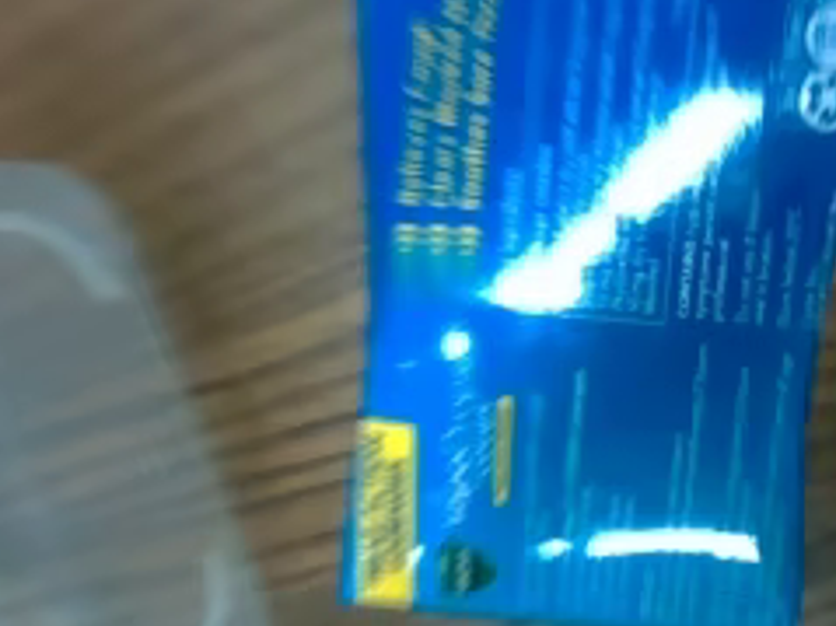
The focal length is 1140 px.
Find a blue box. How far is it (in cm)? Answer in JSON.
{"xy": [617, 92], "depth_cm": 17.4}
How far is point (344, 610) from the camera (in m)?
0.236
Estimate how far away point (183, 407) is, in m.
0.229
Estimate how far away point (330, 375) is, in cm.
22.4
